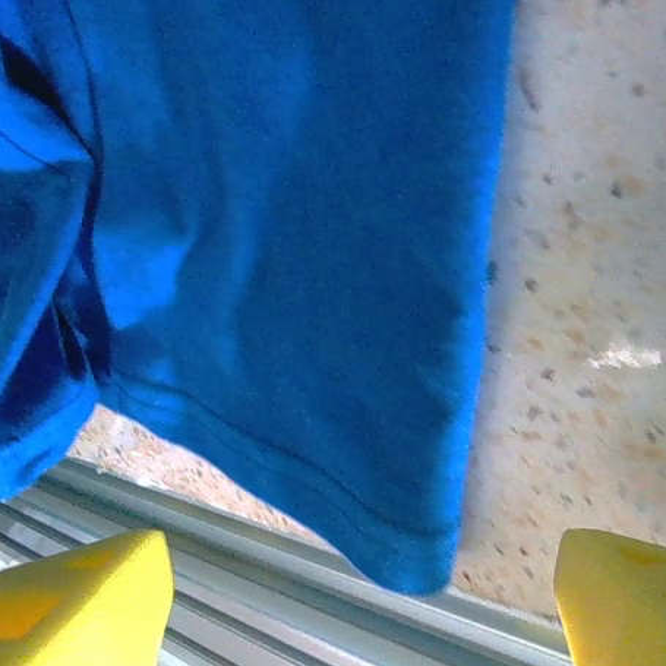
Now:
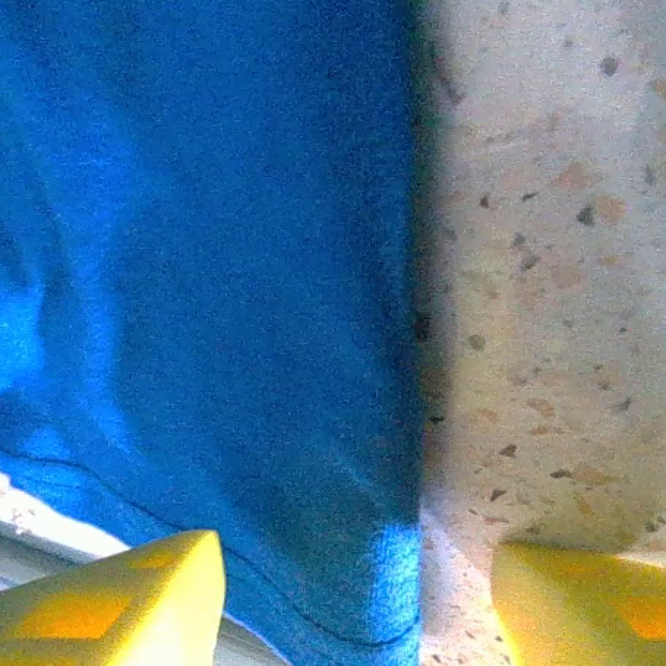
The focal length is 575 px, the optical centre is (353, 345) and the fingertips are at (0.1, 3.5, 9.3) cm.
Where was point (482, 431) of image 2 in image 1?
[528, 357]
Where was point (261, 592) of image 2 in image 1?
[331, 498]
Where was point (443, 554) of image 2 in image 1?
[486, 472]
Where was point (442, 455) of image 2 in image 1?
[497, 381]
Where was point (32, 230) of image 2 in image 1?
[198, 190]
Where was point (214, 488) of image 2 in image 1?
[305, 405]
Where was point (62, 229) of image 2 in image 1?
[224, 187]
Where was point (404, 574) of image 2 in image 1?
[457, 473]
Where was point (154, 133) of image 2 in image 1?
[313, 120]
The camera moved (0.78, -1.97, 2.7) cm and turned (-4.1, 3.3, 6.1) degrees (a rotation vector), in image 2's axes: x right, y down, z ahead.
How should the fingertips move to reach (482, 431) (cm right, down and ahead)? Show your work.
Match in image 1: (528, 357)
Lens distortion: small
Without the rotation = (528, 357) rotated by (4.1, -3.3, -6.1) degrees = (491, 299)
Shift in y = 299 - 431 = -132 px
Pixels from centre = 299 - 345 = -46 px
Depth = (focal length × move down - pixels from centre × move ahead) / shift = (575 × (-1.97) - (-46) × 2.7) / (-132) = (-1132.75 - (-124.2)) / (-132) = -1008.55 / (-132) = 7.6 cm
Right of the camera = (x - centre x) × depth / focal length = (482 - 353) × 7.6 / 575 = 1.7 cm
Down from the camera = (y - centre y) × depth / focal length = (431 - 345) × 7.6 / 575 = 1.1 cm
Offset = (right, down, depth) - fingertips = (1.7, 1.1, 7.6) - (0.1, 3.5, 9.3) = (1.6, -2.4, -1.7) cm
Between the fingers? no
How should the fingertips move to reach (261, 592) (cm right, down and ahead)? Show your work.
Match in image 1: (331, 498)
Lens distortion: small
Without the rotation = (331, 498) rotated by (4.1, -3.3, -6.1) degrees = (312, 458)
Shift in y = 458 - 592 = -134 px
Pixels from centre = 458 - 345 = 113 px
Depth = (focal length × move down - pixels from centre × move ahead) / shift = (575 × (-1.97) - 113 × 2.7) / (-134) = (-1132.75 - 305.1) / (-134) = -1437.85 / (-134) = 10.7 cm
Right of the camera = (x - centre x) × depth / focal length = (261 - 353) × 10.7 / 575 = -1.7 cm
Down from the camera = (y - centre y) × depth / focal length = (592 - 345) × 10.7 / 575 = 4.6 cm
Offset = (right, down, depth) - fingertips = (-1.7, 4.6, 10.7) - (0.1, 3.5, 9.3) = (-1.8, 1.1, 1.4) cm
Between the fingers? maybe
